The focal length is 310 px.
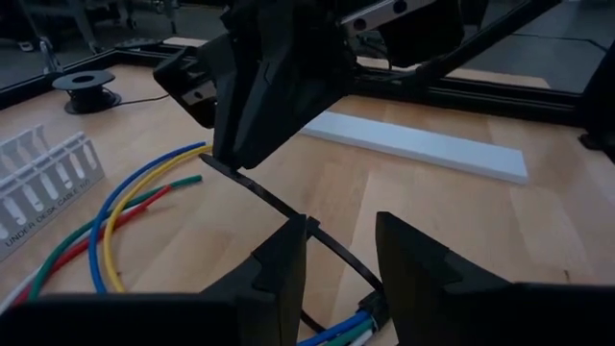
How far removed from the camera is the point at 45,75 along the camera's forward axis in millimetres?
443

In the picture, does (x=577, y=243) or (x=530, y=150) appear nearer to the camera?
(x=577, y=243)

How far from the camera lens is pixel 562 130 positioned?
391 mm

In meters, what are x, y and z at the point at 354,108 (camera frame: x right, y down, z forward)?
(0.060, -0.091, 0.421)

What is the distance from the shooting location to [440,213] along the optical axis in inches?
10.41

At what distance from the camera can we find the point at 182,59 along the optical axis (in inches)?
8.33

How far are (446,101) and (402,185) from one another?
0.202 m

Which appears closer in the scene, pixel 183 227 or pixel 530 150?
pixel 183 227

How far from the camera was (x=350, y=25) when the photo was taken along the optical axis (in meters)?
0.153

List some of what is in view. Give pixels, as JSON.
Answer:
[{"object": "ziptie", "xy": [269, 196]}, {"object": "coloured cables", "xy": [114, 216]}]

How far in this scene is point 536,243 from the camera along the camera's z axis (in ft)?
0.788

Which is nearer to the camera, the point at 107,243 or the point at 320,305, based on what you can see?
the point at 320,305

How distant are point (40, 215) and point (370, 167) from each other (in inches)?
11.17

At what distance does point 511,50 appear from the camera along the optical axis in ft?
8.440

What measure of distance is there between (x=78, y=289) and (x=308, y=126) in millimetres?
261

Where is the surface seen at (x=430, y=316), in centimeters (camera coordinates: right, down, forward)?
(2.6, 3.0, 6.5)

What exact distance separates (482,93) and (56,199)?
498 millimetres

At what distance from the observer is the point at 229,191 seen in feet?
0.920
